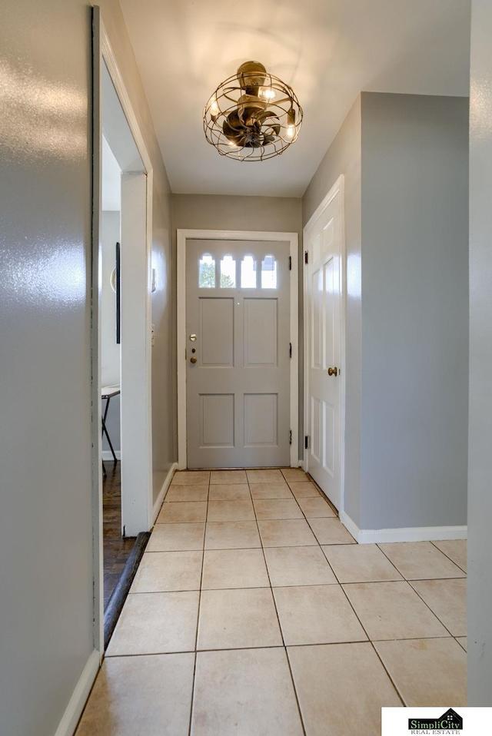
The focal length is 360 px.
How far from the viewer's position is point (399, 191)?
1841 millimetres

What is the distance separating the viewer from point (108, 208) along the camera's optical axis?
3.16 meters

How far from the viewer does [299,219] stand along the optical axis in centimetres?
307

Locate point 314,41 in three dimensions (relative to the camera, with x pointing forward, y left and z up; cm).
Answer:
(152, -29, 140)

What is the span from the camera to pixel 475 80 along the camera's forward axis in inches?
30.8

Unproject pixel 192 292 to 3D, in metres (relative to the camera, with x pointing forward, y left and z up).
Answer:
(2.98, 0.45, 0.64)

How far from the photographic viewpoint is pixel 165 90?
181 centimetres

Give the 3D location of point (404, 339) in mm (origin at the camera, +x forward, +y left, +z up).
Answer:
(1860, -832, 147)

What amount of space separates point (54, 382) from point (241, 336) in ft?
7.37

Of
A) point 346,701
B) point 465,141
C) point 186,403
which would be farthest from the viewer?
point 186,403

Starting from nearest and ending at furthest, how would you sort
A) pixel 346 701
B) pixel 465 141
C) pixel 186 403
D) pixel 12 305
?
pixel 12 305 → pixel 346 701 → pixel 465 141 → pixel 186 403

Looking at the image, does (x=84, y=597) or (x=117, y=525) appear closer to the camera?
(x=84, y=597)

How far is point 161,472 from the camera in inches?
94.6

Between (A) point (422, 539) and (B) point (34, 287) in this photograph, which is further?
(A) point (422, 539)

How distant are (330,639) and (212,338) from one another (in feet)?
7.28

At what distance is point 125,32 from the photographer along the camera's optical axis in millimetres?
1450

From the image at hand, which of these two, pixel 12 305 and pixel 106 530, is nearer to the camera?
pixel 12 305

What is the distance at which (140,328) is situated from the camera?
76.1 inches

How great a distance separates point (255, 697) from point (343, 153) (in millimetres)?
2499

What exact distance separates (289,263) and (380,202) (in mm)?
1272

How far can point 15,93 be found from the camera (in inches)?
26.8

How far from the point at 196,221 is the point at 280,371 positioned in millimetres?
1451

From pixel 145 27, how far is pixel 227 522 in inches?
94.6
